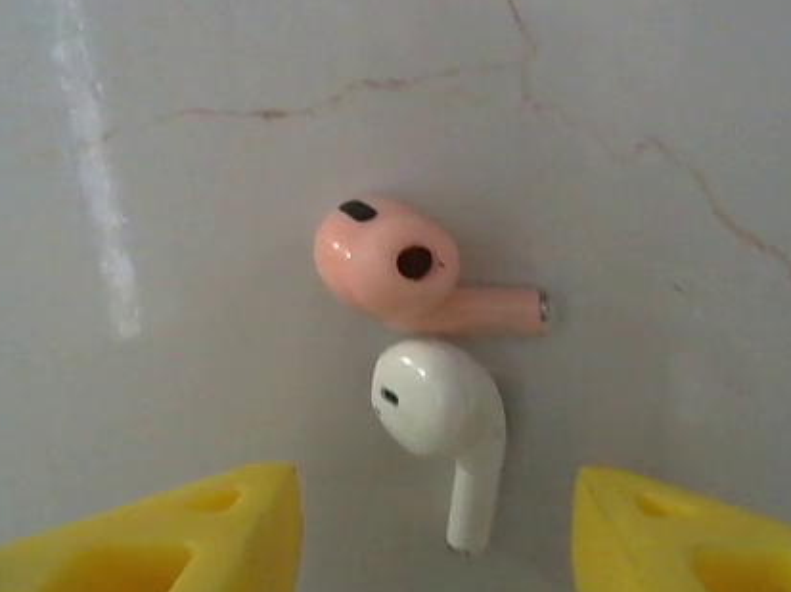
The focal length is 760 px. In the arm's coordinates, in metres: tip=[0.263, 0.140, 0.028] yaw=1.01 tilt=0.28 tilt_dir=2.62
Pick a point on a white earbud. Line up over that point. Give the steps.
White earbud: at (435, 397)
Spot straight below the gripper: (436, 464)
Error right in the picture ≈ 0.000 m
Error up in the picture ≈ 0.011 m
Picture right, in the arm's axes = (cos(yaw), sin(yaw)) = (cos(1.01), sin(1.01)) = (0.532, 0.847)
Picture up, in the arm's axes = (-sin(yaw), cos(yaw)) = (-0.847, 0.532)
Move = error right × picture right + error up × picture up = 0.000 × (0.532, 0.847) + 0.011 × (-0.847, 0.532) = (-0.009, 0.006) m
Goal = tip + move = (0.263, 0.140) + (-0.009, 0.006) = (0.254, 0.146) m
Length of the move = √((-0.009)² + 0.006²) = 0.011 m
Already lined up (within 0.02 m)? 0.011 < 0.02, so yes
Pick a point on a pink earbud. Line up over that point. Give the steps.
Pink earbud: at (384, 257)
Spot straight below the gripper: (436, 464)
Error right in the picture ≈ -0.006 m
Error up in the picture ≈ 0.032 m
Picture right, in the arm's axes = (cos(yaw), sin(yaw)) = (cos(1.01), sin(1.01)) = (0.532, 0.847)
Picture up, in the arm's axes = (-sin(yaw), cos(yaw)) = (-0.847, 0.532)
Move = error right × picture right + error up × picture up = -0.006 × (0.532, 0.847) + 0.032 × (-0.847, 0.532) = (-0.030, 0.012) m
Goal = tip + move = (0.263, 0.140) + (-0.030, 0.012) = (0.233, 0.152) m
Length of the move = √((-0.030)² + 0.012²) = 0.032 m
Already lined up (within 0.02 m)? 0.032 ≥ 0.02, so no
